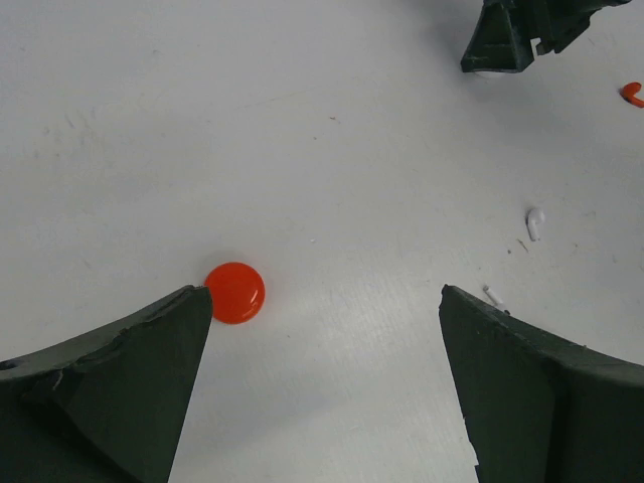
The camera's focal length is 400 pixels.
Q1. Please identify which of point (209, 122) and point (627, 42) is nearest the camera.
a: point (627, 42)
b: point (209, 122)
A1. b

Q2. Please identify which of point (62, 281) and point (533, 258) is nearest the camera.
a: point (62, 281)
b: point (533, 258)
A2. a

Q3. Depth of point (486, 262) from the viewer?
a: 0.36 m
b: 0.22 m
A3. a

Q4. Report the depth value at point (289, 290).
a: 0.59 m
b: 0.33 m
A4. b

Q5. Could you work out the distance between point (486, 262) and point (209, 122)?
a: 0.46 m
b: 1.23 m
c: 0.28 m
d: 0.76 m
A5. c

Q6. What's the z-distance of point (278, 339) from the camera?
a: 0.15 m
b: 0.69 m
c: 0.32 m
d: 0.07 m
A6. c

